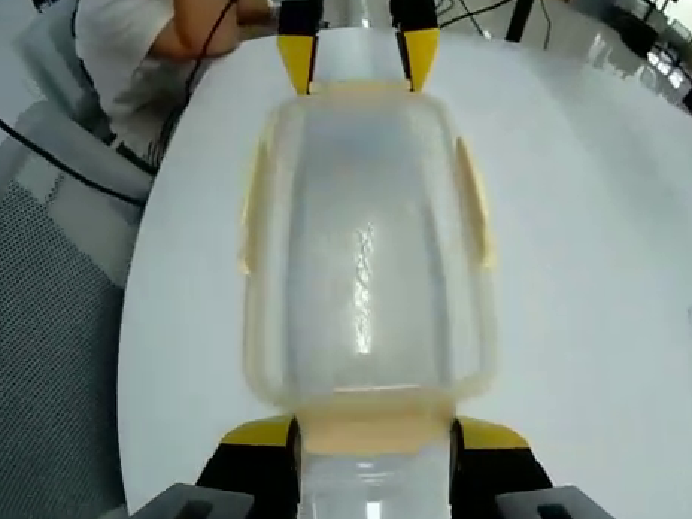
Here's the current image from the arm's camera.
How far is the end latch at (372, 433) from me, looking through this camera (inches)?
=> Its depth is about 4.4 inches.
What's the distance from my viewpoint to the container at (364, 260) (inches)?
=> About 7.7 inches from the camera.
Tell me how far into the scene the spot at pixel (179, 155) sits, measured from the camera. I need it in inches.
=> I'd say 11.5 inches.
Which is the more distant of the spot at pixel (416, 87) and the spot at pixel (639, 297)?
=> Looks like the spot at pixel (639, 297).
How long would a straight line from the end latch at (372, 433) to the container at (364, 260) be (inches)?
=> About 4.3 inches apart.
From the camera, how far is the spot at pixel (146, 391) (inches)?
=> Its depth is about 7.8 inches.
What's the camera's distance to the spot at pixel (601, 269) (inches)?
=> I'd say 8.5 inches.
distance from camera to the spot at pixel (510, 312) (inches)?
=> Close to 8.2 inches.
